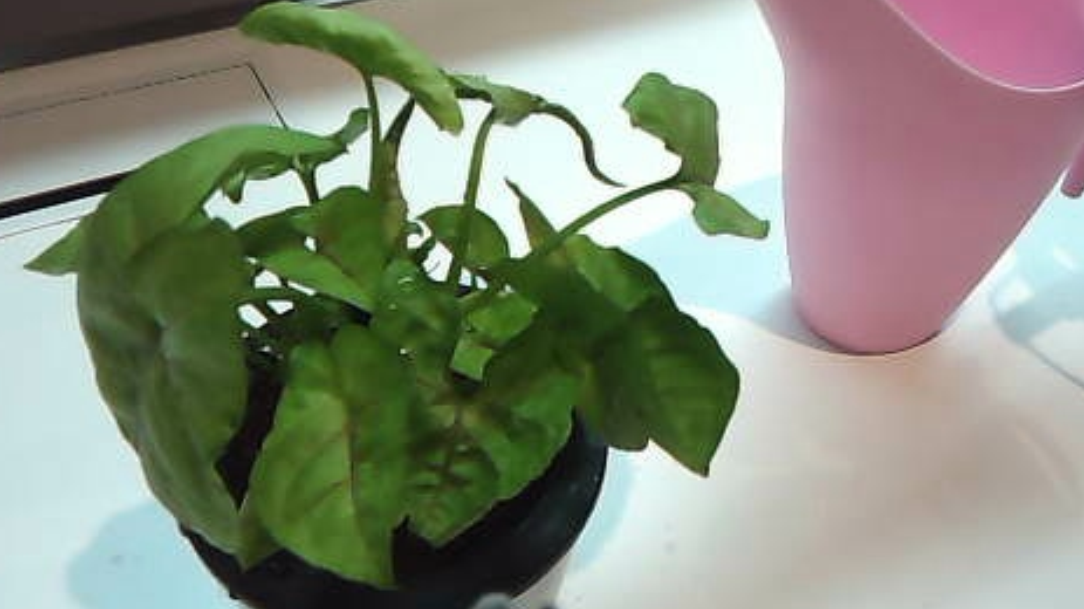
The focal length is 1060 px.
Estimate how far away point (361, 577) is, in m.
0.21
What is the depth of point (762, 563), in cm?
45.6
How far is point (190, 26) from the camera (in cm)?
69.9
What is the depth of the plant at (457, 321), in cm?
26.3
